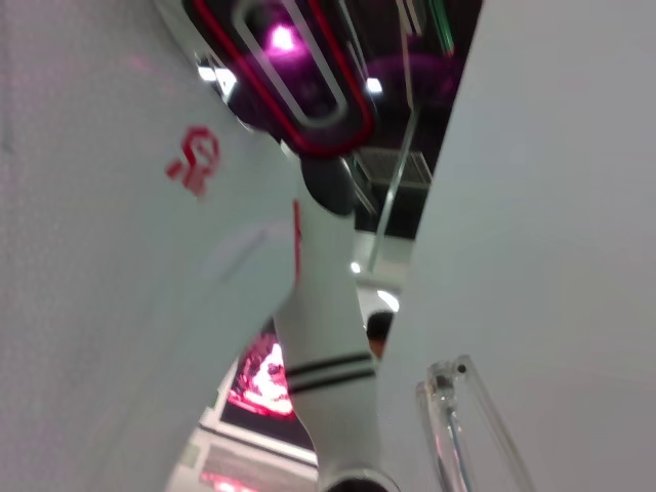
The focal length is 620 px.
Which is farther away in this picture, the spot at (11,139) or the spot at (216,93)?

The spot at (216,93)

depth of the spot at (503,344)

Approximately 79.9 centimetres

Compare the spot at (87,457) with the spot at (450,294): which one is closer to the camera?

The spot at (87,457)

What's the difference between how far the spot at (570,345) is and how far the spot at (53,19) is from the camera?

Approximately 57.9 centimetres

